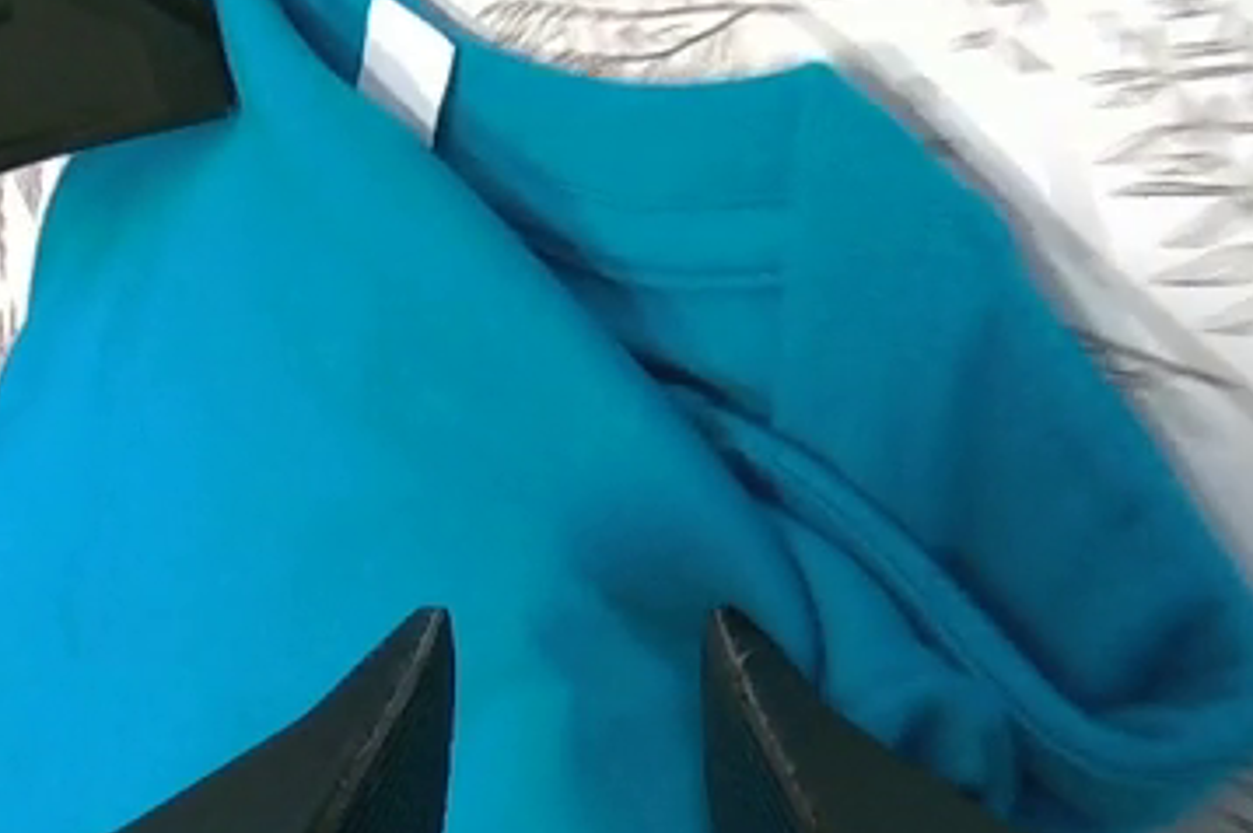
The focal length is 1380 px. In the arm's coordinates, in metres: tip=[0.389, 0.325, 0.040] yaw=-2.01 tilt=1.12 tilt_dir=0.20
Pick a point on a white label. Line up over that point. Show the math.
White label: at (404, 54)
Going straight down, the gripper lands at: (629, 625)
Offset right in the image ≈ -0.055 m
Offset up in the image ≈ 0.073 m
Image right, in the arm's axes = (cos(yaw), sin(yaw)) = (cos(-2.01), sin(-2.01)) = (-0.425, -0.905)
Image up, in the arm's axes = (-sin(yaw), cos(yaw)) = (0.905, -0.425)
Move = offset right × image right + offset up × image up = -0.055 × (-0.425, -0.905) + 0.073 × (0.905, -0.425) = (0.089, 0.019) m
Target = tip + move = (0.389, 0.325) + (0.089, 0.019) = (0.478, 0.344) m
Length of the move = √(0.089² + 0.019²) = 0.091 m
Already lined up (within 0.02 m)? 0.091 ≥ 0.02, so no
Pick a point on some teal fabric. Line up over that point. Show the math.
Teal fabric: at (600, 369)
Going straight down, the gripper lands at: (629, 625)
Offset right in the image ≈ -0.004 m
Offset up in the image ≈ 0.029 m
Image right, in the arm's axes = (cos(yaw), sin(yaw)) = (cos(-2.01), sin(-2.01)) = (-0.425, -0.905)
Image up, in the arm's axes = (-sin(yaw), cos(yaw)) = (0.905, -0.425)
Move = offset right × image right + offset up × image up = -0.004 × (-0.425, -0.905) + 0.029 × (0.905, -0.425) = (0.028, -0.009) m
Target = tip + move = (0.389, 0.325) + (0.028, -0.009) = (0.417, 0.316) m
Length of the move = √(0.028² + (-0.009)²) = 0.029 m
Already lined up (within 0.02 m)? 0.029 ≥ 0.02, so no
